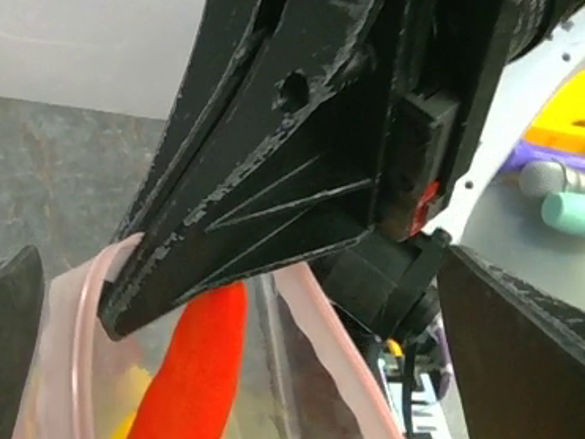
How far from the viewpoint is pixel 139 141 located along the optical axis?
0.644m

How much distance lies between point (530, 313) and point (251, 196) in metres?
0.083

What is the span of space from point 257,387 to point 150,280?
348 millimetres

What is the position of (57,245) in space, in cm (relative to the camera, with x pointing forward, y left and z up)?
(52.5, 18.5, -2.0)

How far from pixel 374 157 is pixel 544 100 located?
12.47 inches

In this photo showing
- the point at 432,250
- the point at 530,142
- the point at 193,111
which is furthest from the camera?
the point at 530,142

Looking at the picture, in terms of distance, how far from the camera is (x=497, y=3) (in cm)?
14.1

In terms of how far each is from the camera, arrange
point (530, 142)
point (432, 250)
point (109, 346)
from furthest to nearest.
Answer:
1. point (530, 142)
2. point (432, 250)
3. point (109, 346)

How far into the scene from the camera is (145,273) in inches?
6.57

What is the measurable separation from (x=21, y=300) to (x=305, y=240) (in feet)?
0.282

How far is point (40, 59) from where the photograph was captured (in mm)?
643

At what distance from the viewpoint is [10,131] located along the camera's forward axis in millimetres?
593

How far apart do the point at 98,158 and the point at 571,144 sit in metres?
0.548

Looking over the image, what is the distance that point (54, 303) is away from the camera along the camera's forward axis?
0.532 ft

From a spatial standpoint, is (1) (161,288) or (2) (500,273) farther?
(1) (161,288)

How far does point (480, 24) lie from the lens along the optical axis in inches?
5.82

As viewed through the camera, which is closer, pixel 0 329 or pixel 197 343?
pixel 0 329

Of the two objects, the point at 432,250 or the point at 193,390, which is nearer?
the point at 193,390

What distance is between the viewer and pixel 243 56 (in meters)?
0.156

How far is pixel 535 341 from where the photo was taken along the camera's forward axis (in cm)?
10.2

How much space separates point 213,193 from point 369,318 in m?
0.290

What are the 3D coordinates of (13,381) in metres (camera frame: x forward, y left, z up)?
(0.127, 0.053, -0.030)

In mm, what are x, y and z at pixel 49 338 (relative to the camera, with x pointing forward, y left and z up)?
(159, 57, -28)
